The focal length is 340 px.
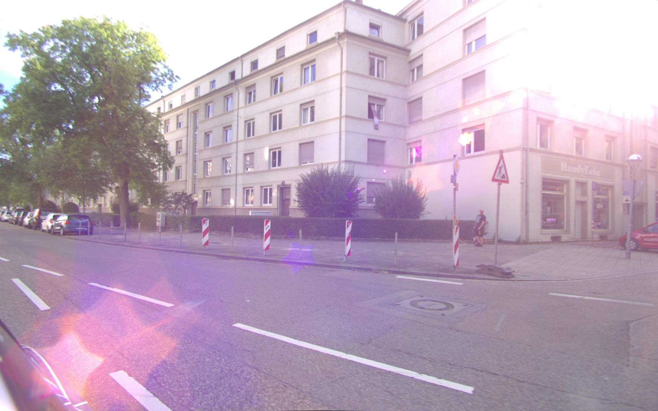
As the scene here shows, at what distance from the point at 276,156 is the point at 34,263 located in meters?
21.9

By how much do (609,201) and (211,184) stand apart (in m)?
32.6

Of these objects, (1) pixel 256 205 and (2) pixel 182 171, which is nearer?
(1) pixel 256 205

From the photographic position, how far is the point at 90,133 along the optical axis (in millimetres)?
25924

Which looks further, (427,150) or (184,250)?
(427,150)

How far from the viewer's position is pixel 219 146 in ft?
112

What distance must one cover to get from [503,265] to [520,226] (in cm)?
900

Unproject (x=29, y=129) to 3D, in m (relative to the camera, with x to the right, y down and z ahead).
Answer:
(-20.99, -5.20, 24.37)

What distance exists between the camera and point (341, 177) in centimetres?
1937

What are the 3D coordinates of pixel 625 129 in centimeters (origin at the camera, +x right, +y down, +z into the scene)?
(1971, -474, 2235)

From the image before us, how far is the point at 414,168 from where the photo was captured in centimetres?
2454

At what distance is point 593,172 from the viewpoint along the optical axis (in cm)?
2046

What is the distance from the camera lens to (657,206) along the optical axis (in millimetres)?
24290

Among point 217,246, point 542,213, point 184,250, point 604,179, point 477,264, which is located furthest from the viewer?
point 604,179

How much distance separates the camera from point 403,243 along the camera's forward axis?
1600cm

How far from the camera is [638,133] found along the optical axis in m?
23.6

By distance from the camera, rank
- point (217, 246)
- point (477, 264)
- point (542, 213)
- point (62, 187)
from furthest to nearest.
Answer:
point (62, 187) → point (542, 213) → point (217, 246) → point (477, 264)

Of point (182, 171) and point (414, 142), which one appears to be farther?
point (182, 171)

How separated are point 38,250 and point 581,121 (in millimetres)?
28236

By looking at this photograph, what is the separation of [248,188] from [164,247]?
52.9 ft

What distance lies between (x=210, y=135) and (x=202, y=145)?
163 centimetres

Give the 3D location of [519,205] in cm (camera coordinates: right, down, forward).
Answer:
(1004, 6, 1754)

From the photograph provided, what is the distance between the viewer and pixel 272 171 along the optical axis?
92.4 feet
